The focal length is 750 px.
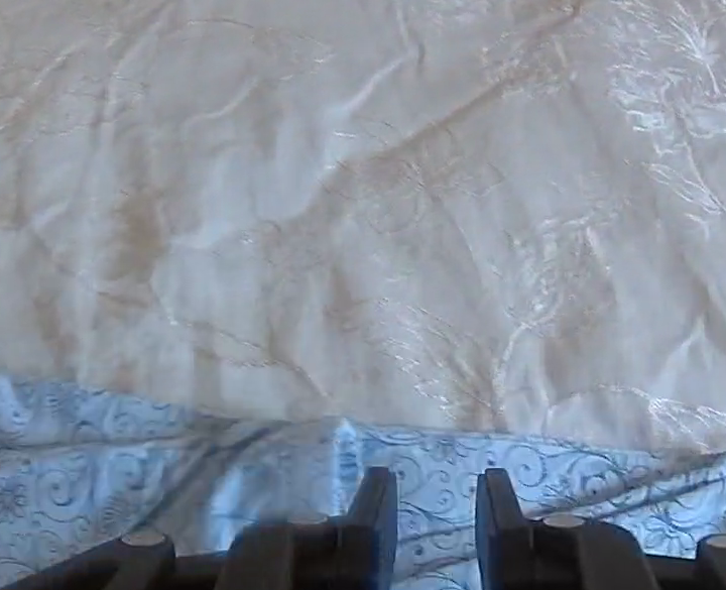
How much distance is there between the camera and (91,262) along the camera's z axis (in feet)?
1.004

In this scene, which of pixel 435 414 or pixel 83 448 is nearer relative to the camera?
pixel 83 448

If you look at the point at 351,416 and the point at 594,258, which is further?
the point at 594,258

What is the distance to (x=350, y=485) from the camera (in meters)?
0.273

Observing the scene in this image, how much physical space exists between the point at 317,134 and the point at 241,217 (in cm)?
5.7

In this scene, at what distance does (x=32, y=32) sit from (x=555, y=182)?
0.283 metres

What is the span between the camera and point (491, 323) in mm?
313

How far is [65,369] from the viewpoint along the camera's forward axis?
0.285 m

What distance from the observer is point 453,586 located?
0.831 feet

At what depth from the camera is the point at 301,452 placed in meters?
0.276

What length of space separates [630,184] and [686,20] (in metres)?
0.158

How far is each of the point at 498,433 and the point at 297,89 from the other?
7.43 inches

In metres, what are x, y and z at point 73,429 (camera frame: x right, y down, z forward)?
(-0.111, 0.050, 0.270)

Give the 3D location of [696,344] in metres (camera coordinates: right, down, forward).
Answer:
(0.148, 0.022, 0.315)

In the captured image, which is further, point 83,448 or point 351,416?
point 351,416

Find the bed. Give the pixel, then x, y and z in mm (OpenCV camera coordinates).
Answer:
[437,55], at (37, -125, 382)

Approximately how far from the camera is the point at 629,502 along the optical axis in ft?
0.896

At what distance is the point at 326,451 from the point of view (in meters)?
0.277
